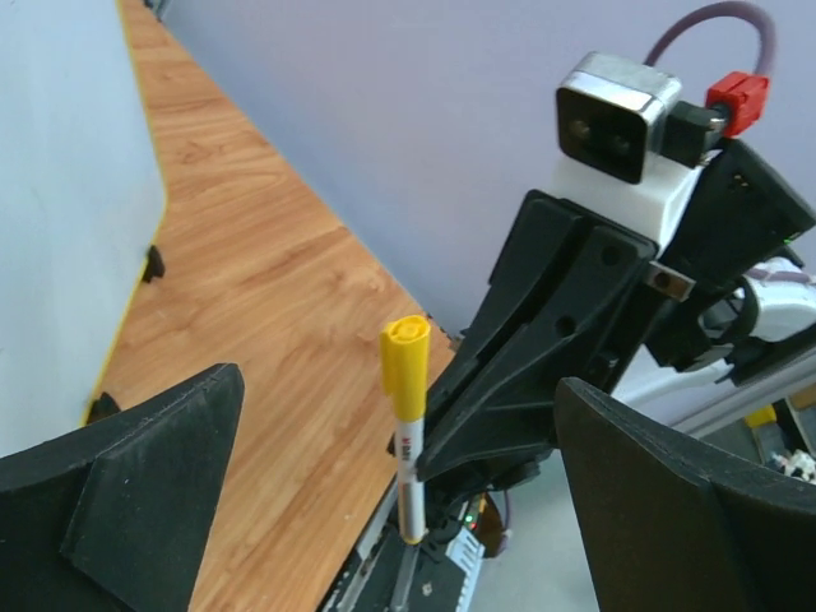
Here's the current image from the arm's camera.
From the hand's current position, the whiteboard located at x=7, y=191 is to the left.
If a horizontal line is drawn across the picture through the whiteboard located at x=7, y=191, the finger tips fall below it.
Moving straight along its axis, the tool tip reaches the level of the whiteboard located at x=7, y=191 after 14.3cm.
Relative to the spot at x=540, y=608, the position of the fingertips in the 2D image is higher.
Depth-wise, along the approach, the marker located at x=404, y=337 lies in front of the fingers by 1.5cm.
